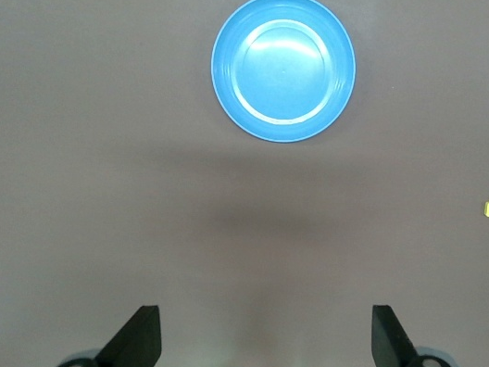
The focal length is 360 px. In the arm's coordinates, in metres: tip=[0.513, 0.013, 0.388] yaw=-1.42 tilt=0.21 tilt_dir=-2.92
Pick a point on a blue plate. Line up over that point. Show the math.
Blue plate: at (283, 57)
Where the gripper would land: (278, 142)
Error right in the picture ≈ 0.010 m
Error up in the picture ≈ 0.121 m
Picture right, in the arm's axes = (cos(yaw), sin(yaw)) = (cos(-1.42), sin(-1.42)) = (0.150, -0.989)
Picture up, in the arm's axes = (-sin(yaw), cos(yaw)) = (0.989, 0.150)
Move = error right × picture right + error up × picture up = 0.010 × (0.150, -0.989) + 0.121 × (0.989, 0.150) = (0.121, 0.008) m
Goal = tip + move = (0.513, 0.013) + (0.121, 0.008) = (0.634, 0.021) m
Length of the move = √(0.121² + 0.008²) = 0.121 m
Lined up to begin with (within 0.02 m)? 0.121 ≥ 0.02, so no
